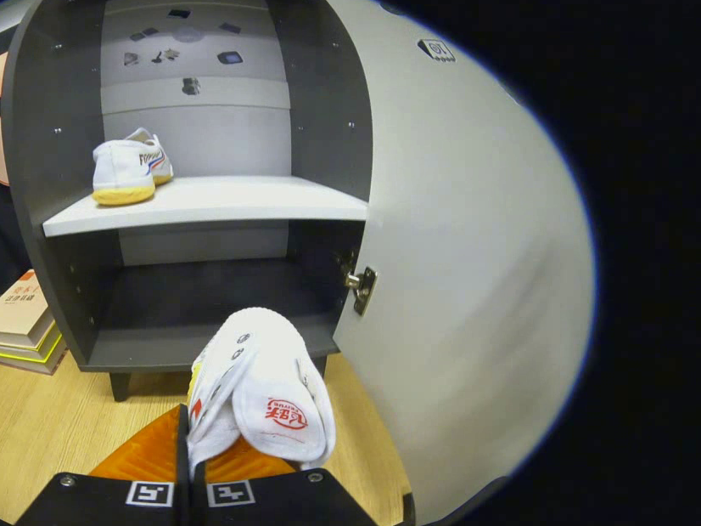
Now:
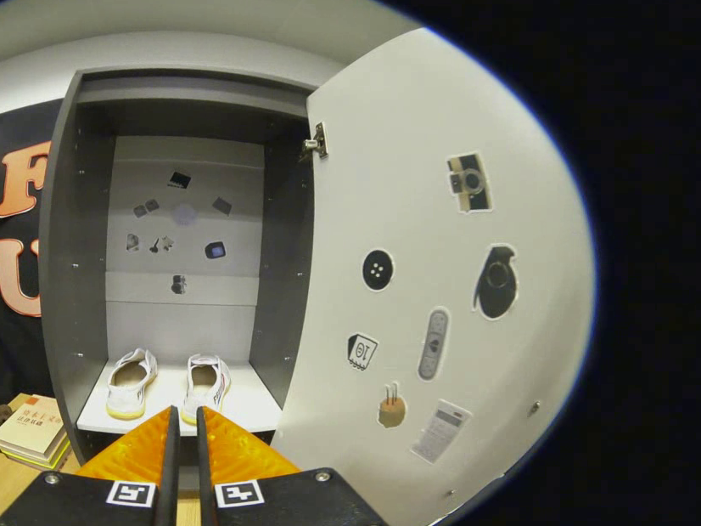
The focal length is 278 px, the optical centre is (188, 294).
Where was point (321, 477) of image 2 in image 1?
on the gripper
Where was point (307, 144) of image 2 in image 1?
out of view
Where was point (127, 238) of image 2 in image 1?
[124, 56]
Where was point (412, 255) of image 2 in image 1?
out of view
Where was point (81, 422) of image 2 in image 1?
[53, 222]
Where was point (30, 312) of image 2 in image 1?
hidden
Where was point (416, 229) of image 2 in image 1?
out of view
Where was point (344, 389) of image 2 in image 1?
[448, 86]
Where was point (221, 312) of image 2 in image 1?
[249, 118]
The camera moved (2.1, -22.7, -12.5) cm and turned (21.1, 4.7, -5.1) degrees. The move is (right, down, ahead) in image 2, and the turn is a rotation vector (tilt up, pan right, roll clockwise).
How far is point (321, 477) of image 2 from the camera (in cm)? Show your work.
Match in image 1: it moves with the camera, so can't triangulate
Estimated depth ≈ 6.1 cm
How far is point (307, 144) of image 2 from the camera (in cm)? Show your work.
Match in image 1: out of view, so can't triangulate
Estimated depth ≈ 30.0 cm
